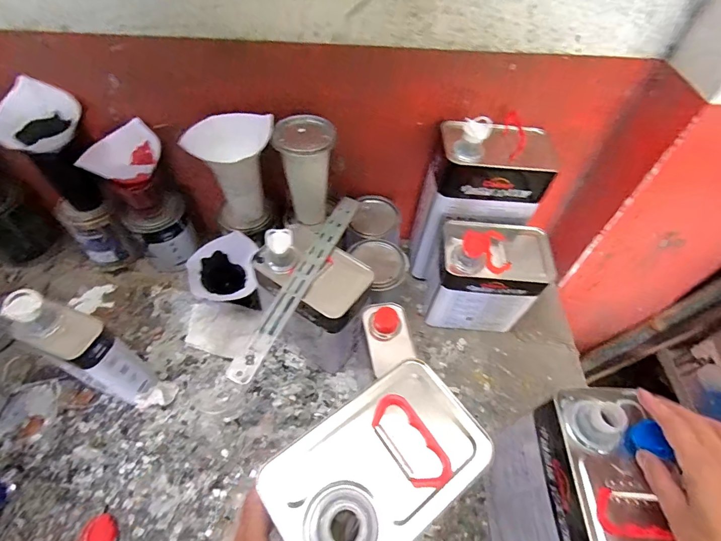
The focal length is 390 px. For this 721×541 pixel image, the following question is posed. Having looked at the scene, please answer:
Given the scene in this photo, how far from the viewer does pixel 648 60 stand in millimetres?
537

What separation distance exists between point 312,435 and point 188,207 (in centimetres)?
55.5

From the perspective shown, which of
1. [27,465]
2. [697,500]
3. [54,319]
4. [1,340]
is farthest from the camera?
[1,340]

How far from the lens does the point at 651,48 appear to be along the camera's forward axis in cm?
52.4

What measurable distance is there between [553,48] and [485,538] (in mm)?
683

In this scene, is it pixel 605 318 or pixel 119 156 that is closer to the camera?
pixel 119 156

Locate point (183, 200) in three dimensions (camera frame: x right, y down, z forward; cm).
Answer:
(-32.0, -12.7, 70.6)

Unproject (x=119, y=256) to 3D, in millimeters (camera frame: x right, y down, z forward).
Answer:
(-467, -27, 758)

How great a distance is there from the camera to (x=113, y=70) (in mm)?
562

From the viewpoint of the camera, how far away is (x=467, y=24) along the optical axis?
20.01 inches

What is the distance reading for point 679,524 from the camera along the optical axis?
313 mm

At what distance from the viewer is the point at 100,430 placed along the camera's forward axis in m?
0.59

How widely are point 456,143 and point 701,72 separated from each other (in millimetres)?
302

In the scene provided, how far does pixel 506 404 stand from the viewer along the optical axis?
2.155 ft

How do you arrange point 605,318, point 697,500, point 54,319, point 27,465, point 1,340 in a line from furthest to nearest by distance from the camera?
point 605,318 → point 1,340 → point 27,465 → point 54,319 → point 697,500

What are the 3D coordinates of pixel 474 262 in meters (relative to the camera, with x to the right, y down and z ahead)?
(0.173, -0.012, 0.596)

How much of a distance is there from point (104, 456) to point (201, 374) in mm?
166

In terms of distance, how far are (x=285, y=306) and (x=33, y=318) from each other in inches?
12.00

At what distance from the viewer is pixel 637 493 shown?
1.173 feet

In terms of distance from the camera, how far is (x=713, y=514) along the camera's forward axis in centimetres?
30.0

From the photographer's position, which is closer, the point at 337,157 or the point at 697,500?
the point at 697,500

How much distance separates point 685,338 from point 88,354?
106.8 centimetres

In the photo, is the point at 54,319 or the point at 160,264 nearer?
the point at 54,319
